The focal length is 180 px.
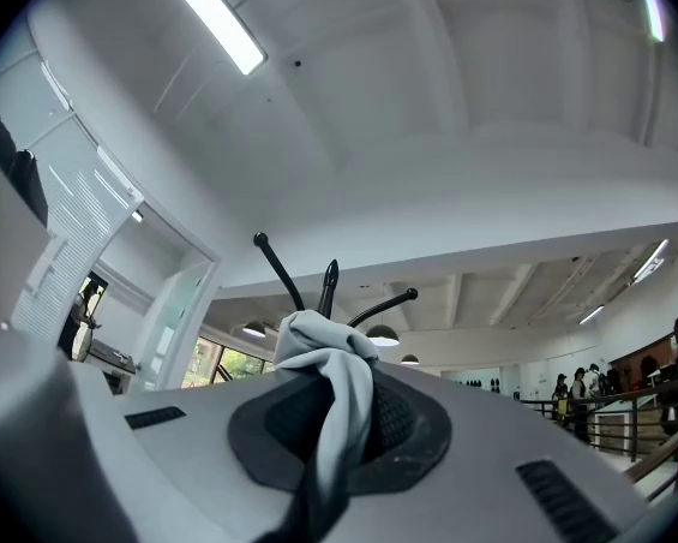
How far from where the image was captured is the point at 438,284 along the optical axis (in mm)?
3241

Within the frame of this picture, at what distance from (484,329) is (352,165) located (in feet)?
17.444

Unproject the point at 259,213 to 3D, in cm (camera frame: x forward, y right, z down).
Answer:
(215.5, -101.2, -73.6)

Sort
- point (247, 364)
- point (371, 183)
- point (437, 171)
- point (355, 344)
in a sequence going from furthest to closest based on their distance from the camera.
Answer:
point (247, 364) > point (371, 183) > point (437, 171) > point (355, 344)

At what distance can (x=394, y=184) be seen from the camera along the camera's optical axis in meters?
1.416

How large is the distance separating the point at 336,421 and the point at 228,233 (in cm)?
213.2

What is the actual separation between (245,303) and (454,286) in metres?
4.663

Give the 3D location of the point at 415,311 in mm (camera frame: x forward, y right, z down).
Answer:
(4158, 1865, 989)

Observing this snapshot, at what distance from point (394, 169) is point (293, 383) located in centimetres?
188.3

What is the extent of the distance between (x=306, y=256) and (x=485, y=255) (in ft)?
3.805

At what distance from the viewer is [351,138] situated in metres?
1.765

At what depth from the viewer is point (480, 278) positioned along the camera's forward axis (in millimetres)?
2793

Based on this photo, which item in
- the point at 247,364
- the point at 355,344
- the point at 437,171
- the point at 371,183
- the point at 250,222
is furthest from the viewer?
the point at 247,364

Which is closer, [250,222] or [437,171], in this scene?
[437,171]

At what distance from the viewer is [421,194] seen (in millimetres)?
1188

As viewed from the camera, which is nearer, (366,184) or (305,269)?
(305,269)

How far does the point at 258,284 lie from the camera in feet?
5.017

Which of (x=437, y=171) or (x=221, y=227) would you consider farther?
(x=221, y=227)

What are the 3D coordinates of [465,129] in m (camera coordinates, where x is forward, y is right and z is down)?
(1.363, 1.320, -1.507)

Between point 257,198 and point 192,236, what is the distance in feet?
3.138

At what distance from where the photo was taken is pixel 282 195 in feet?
7.920

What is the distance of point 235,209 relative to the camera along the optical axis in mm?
1885

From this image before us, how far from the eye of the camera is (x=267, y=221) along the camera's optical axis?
2234mm
